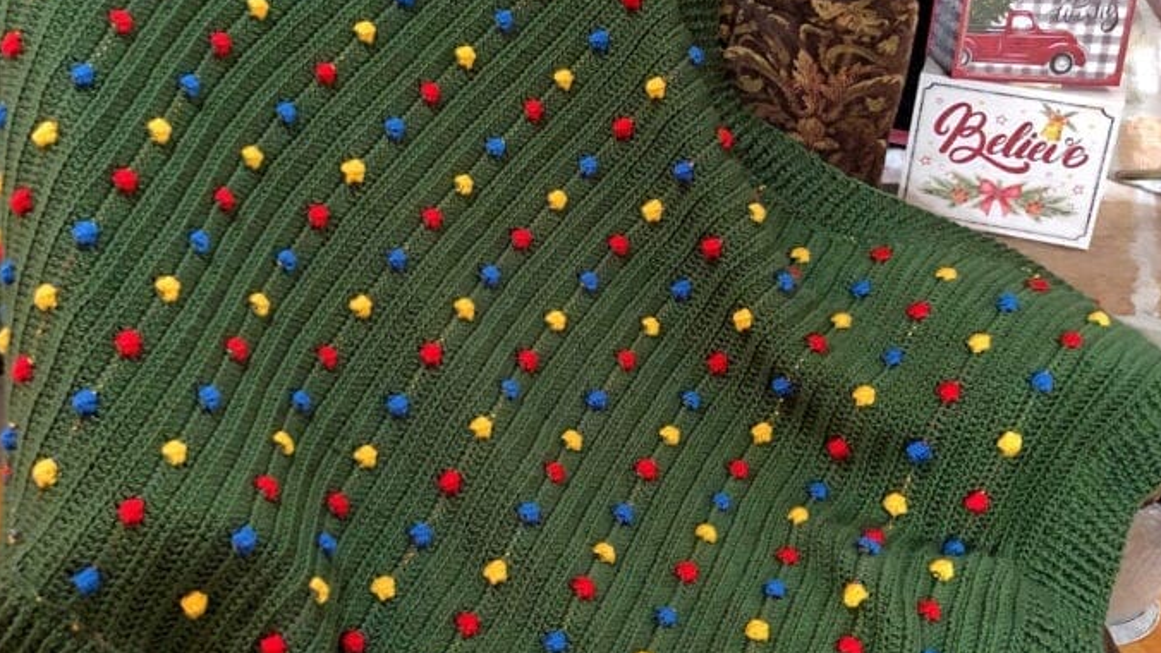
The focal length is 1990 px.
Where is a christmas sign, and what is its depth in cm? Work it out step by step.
Location: (1010, 158)
Edges: (909, 141), (1106, 172)
Span in pixels = sqrt((1106 - 909)^2 + (172 - 141)^2) = 199 px
True span: about 17.7 cm
Depth = focal length * true span / span in pixels = 1990 * 17.7 / 199 = 177.0 cm
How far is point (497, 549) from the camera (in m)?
1.39
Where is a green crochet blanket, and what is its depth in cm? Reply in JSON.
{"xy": [497, 382], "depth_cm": 143.5}
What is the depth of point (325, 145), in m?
1.38
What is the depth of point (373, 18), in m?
1.40
